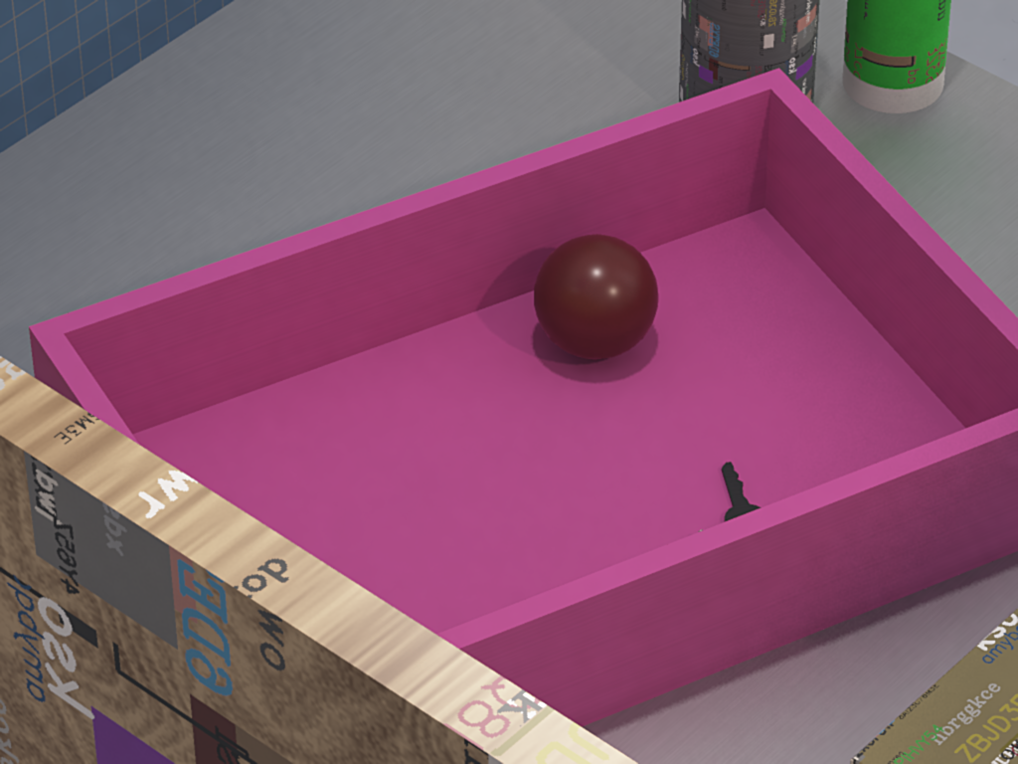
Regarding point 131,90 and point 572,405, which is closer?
point 572,405

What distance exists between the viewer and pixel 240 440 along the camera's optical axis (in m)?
1.78

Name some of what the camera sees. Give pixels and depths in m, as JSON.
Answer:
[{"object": "ball", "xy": [595, 296], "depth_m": 1.781}]

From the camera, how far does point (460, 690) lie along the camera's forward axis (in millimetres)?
918

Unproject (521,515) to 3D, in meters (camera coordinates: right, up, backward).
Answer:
(0.005, -0.059, -1.745)

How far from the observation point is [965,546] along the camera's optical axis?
1711 mm

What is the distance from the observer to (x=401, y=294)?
5.952ft

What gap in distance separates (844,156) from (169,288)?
0.32 metres

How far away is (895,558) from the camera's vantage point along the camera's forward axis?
169.2 centimetres

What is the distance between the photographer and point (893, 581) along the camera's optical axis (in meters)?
1.70

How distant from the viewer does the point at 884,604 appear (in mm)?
1708

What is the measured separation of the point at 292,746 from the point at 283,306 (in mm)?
828

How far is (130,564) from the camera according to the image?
0.97m

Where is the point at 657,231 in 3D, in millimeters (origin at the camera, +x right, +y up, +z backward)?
(70, 71, -1872)

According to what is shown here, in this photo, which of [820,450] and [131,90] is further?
[131,90]

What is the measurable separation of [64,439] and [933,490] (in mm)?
753

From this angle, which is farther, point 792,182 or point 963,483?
point 792,182

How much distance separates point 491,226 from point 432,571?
0.18 metres
